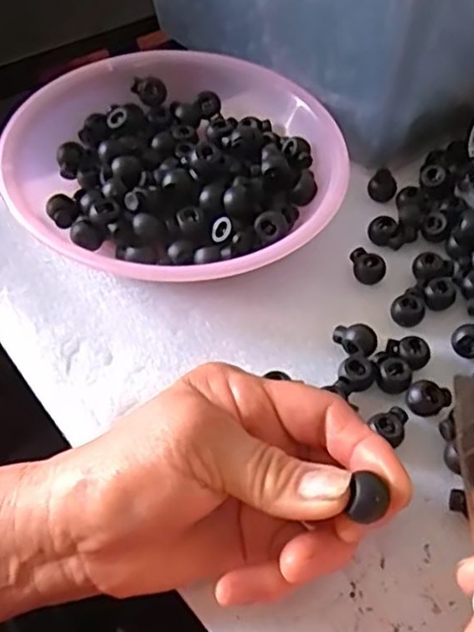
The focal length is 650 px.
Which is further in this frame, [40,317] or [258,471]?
[40,317]

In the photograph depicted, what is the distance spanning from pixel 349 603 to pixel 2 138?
30.0 centimetres

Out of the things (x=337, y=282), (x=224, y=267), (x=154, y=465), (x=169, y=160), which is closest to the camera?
(x=154, y=465)

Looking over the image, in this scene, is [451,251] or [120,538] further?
[451,251]

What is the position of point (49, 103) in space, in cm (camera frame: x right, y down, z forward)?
(-11.3, -12.8, 40.5)

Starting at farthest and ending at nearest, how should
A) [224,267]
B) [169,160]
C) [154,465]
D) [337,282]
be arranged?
[169,160] > [337,282] > [224,267] > [154,465]

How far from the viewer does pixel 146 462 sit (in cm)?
22.6

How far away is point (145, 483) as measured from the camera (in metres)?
0.224

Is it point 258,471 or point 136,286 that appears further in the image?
point 136,286

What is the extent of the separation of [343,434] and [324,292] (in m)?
0.134

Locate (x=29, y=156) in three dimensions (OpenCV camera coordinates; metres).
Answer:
(-0.123, -0.095, 0.396)

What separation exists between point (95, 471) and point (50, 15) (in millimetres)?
574

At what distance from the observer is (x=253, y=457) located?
229mm

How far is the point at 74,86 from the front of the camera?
1.354ft

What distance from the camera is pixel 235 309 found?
0.353m

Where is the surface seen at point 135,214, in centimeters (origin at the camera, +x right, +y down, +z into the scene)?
(-5.5, -5.5, 35.6)

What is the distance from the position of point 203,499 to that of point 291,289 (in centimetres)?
16.2

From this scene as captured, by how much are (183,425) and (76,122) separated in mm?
260

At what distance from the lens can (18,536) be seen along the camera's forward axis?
241 mm

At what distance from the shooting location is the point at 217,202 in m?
0.358

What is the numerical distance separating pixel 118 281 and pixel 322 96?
0.577 feet

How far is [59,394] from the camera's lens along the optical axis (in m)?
0.321

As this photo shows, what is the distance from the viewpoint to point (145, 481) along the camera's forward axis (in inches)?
8.81
